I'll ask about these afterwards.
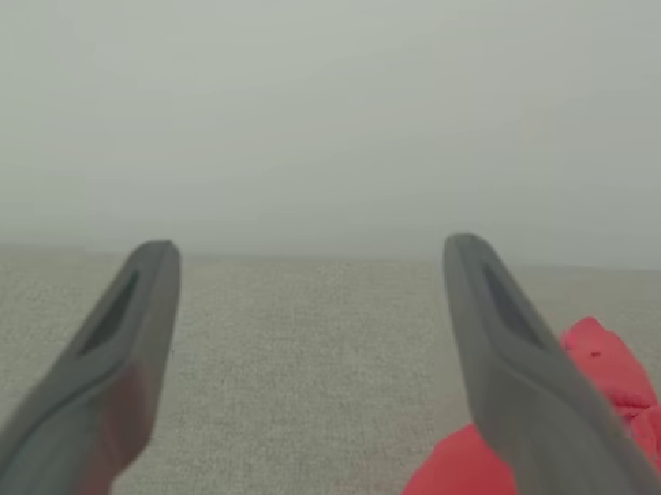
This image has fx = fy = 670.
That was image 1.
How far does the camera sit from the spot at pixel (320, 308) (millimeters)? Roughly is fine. 428 millimeters
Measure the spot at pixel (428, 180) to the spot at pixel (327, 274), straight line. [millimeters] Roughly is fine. 224 millimeters
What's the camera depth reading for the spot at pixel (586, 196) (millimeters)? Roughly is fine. 676 millimeters
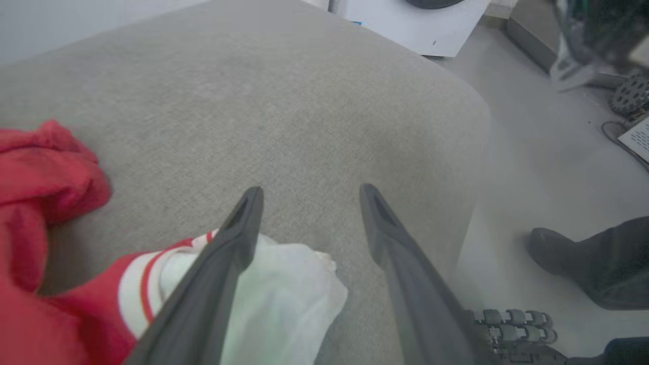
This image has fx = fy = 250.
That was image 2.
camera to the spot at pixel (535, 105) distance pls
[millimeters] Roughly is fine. 1177 millimeters
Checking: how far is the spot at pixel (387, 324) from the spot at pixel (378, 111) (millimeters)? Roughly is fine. 213 millimeters
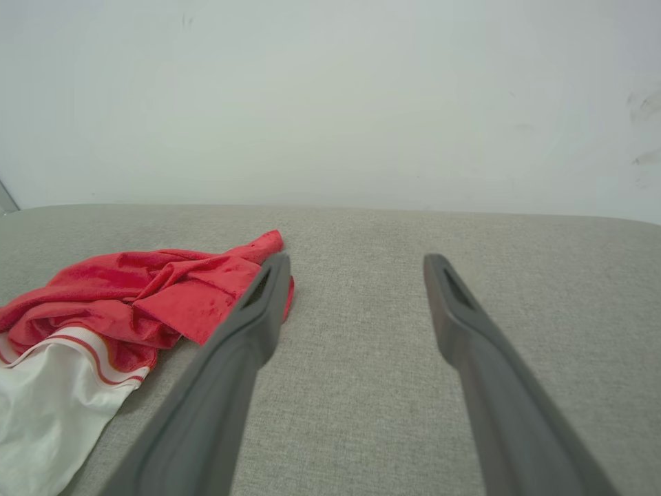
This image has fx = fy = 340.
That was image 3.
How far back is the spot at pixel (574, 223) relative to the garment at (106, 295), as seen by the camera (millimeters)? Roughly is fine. 120 millimeters
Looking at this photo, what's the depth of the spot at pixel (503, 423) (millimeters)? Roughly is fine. 60 millimeters
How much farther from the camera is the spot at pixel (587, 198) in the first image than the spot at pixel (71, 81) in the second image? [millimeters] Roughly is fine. 451 millimeters
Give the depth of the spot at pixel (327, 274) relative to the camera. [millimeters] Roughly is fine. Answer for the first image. 476 millimeters
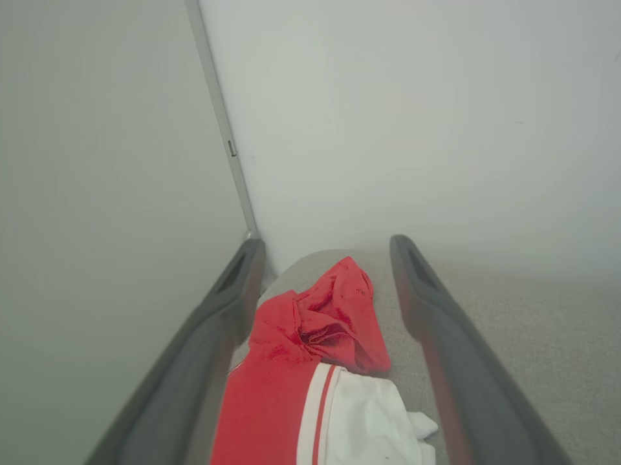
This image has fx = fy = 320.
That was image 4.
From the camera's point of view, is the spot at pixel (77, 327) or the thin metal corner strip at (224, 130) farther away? The thin metal corner strip at (224, 130)
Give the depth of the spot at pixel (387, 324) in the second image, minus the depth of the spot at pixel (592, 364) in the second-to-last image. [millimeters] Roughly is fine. -68 millimeters
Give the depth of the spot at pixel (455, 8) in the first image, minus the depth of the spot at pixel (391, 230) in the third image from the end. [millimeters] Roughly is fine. 499 millimeters
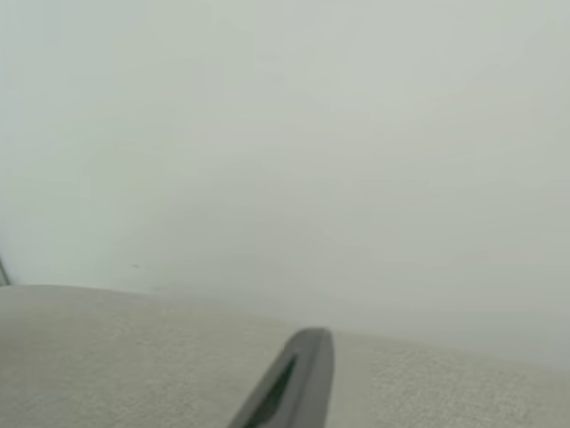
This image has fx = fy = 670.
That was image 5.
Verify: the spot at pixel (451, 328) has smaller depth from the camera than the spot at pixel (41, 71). Yep
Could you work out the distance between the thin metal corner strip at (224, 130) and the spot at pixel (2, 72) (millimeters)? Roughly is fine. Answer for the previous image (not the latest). 390 millimeters
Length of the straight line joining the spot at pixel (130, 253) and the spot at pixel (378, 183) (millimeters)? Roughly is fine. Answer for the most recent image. 383 millimeters
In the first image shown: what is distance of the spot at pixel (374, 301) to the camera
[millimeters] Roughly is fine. 443 millimeters
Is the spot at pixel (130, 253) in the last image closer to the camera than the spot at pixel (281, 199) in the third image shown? Nope
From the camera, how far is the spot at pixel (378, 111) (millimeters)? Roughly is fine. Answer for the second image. 285 millimeters
